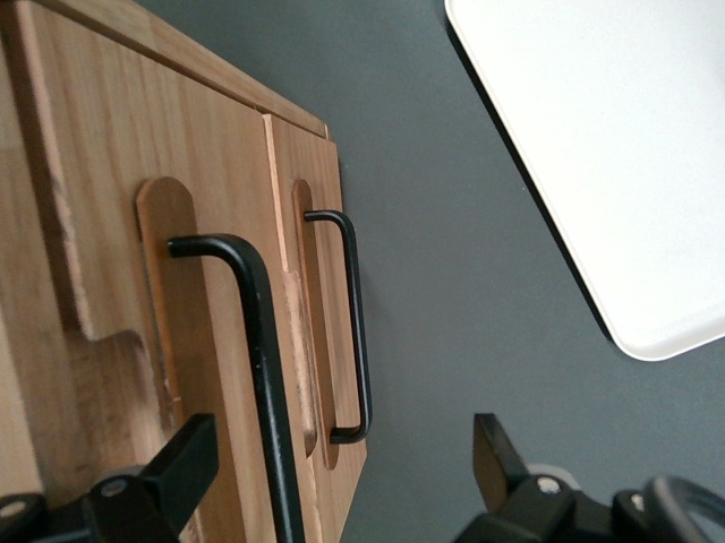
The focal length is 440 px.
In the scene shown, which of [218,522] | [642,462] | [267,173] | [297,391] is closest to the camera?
[218,522]

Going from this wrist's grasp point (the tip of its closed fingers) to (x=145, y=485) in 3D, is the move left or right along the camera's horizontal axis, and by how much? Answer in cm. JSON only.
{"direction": "left", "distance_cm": 4.5}

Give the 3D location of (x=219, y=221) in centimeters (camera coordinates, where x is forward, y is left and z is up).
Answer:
(19.8, 6.7, 2.3)

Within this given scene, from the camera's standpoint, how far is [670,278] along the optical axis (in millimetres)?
380

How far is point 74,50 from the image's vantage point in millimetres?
127

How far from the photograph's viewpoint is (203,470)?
130mm

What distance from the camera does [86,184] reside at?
0.127 m

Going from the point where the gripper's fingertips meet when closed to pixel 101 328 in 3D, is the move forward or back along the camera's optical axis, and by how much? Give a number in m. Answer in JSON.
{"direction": "back", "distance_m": 0.027}

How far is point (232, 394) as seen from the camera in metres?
0.193

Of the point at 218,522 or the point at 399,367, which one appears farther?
the point at 399,367

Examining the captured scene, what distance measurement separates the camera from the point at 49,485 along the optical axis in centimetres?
11.0

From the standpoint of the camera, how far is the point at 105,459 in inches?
5.09

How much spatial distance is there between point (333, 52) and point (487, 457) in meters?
0.378

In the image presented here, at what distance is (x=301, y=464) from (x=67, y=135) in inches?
9.12

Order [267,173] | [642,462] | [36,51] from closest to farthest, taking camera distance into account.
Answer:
[36,51] → [267,173] → [642,462]

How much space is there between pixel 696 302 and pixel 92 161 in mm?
452

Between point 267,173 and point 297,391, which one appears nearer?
point 267,173

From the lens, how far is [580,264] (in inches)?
15.38

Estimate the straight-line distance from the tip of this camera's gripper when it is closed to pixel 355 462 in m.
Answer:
0.290

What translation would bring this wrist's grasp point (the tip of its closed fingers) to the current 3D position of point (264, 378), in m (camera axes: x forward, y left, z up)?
(0.005, 0.028, 0.014)

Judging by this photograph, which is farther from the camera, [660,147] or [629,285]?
[629,285]

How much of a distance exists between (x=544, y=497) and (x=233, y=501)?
5.59 inches

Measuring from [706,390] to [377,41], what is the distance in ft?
1.422

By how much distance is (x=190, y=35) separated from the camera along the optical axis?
412mm

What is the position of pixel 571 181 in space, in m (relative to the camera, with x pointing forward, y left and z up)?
(0.379, -0.178, 0.079)

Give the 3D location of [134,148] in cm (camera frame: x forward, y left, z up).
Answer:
(14.8, 8.0, 4.2)

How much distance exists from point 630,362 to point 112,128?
0.438 m
